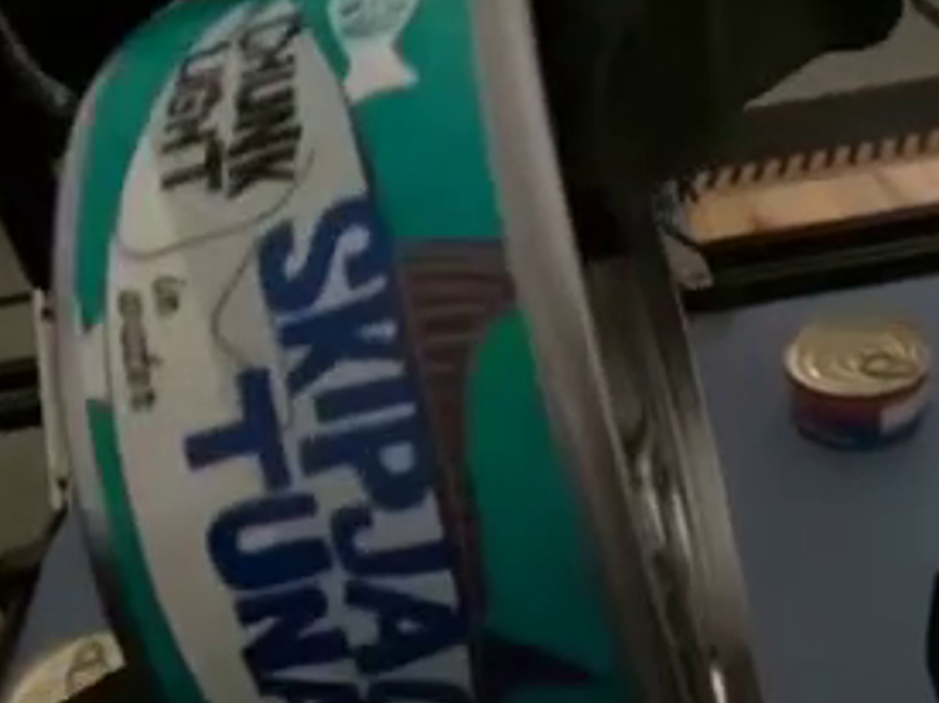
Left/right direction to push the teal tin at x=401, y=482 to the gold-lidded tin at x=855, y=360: right.
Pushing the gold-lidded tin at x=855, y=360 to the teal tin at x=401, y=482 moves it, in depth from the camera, closer
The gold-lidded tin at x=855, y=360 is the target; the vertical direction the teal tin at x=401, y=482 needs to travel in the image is up.
